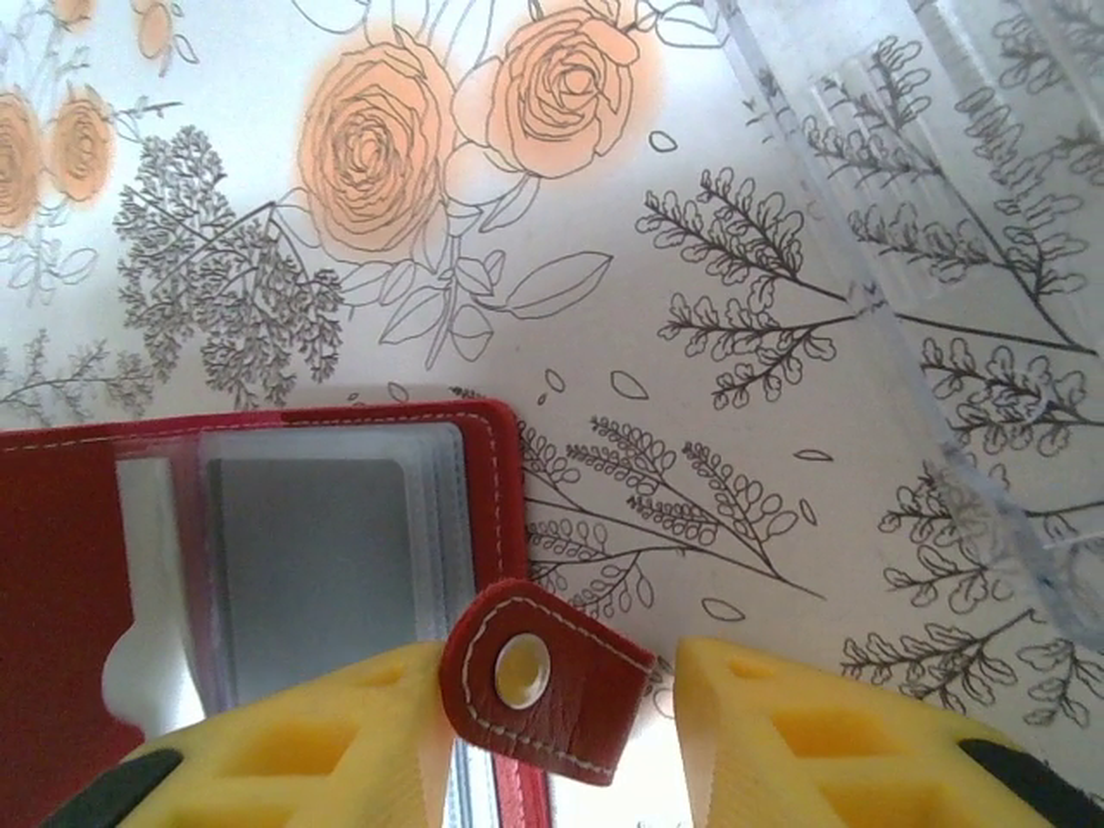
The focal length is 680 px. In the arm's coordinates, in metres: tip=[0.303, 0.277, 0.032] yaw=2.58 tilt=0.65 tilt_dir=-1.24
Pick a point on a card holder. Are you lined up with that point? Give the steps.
Card holder: at (178, 461)
Where the gripper would land if lowered vertically: (565, 670)
Gap right in the picture: about -0.092 m
Gap up in the picture: about 0.024 m
Picture right, in the arm's axes = (cos(yaw), sin(yaw)) = (cos(2.58), sin(2.58)) = (-0.846, 0.533)
Picture up, in the arm's axes = (-sin(yaw), cos(yaw)) = (-0.533, -0.846)
Move = gap right * picture right + gap up * picture up = -0.092 * (-0.846, 0.533) + 0.024 * (-0.533, -0.846) = (0.065, -0.069) m
New position = tip + move = (0.303, 0.277) + (0.065, -0.069) = (0.368, 0.208) m
Distance to move = sqrt(0.065^2 + (-0.069)^2) = 0.095 m
Lined up (within 0.02 m)? 0.095 >= 0.02, so no
